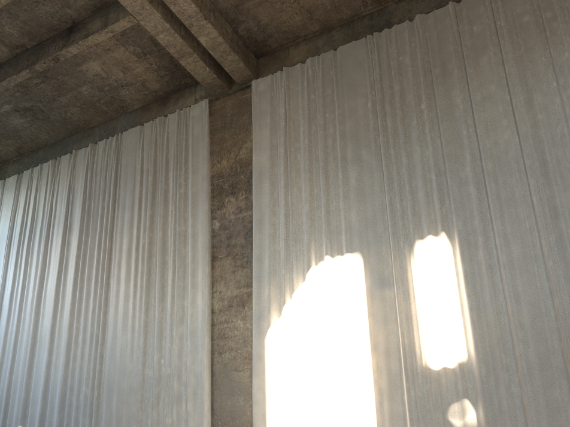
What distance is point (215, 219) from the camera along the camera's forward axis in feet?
34.8

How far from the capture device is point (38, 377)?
11047 mm

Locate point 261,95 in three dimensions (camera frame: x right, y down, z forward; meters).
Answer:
(-0.48, -2.37, 11.08)

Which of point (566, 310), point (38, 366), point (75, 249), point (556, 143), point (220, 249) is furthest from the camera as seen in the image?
point (75, 249)

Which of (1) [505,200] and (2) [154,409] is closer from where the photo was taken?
(1) [505,200]

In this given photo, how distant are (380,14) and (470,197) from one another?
4414mm

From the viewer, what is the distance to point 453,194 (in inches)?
327

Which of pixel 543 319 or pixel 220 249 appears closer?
pixel 543 319

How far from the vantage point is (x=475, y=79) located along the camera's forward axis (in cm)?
894

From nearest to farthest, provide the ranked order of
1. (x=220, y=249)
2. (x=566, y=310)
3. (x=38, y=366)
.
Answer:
(x=566, y=310), (x=220, y=249), (x=38, y=366)

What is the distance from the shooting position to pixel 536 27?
29.0 feet

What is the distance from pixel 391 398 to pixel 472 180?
3551 millimetres

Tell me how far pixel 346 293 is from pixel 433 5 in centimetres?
558

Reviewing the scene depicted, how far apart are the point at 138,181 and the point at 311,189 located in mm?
4371

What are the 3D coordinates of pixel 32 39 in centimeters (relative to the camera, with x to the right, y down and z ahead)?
(-509, -348, 1105)

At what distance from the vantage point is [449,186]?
839 centimetres

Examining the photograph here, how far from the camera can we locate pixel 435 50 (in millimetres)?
9531

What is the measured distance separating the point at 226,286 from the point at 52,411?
15.3 ft

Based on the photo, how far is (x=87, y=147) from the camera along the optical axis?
1325cm

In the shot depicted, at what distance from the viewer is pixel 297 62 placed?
1119 cm

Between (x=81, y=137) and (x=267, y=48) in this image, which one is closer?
(x=267, y=48)

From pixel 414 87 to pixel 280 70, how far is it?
2.93 meters

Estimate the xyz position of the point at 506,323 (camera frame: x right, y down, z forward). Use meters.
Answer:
(3.11, 1.54, 7.28)
